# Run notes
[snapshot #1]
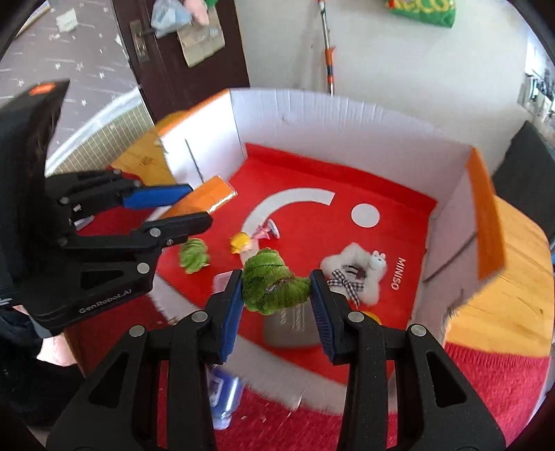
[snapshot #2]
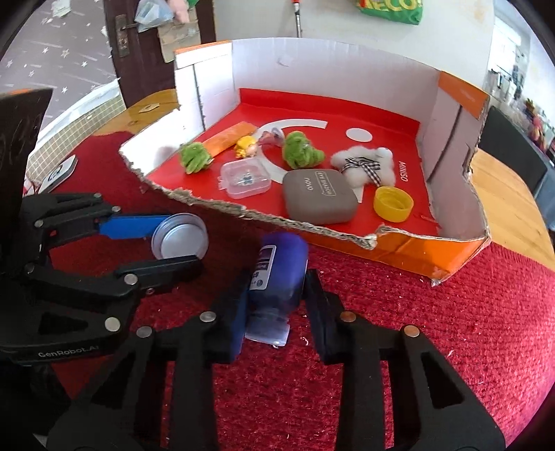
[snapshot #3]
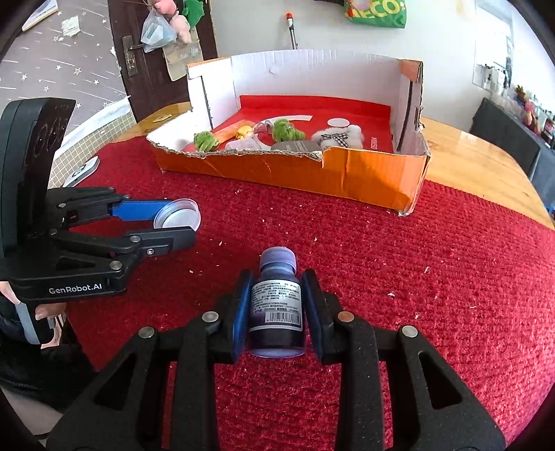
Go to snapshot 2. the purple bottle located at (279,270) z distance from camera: 99 millimetres
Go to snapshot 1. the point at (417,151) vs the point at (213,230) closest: the point at (417,151)
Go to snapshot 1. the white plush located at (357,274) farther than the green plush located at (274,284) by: 67 millimetres
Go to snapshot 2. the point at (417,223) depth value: 132 millimetres
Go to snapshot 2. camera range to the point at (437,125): 163 millimetres
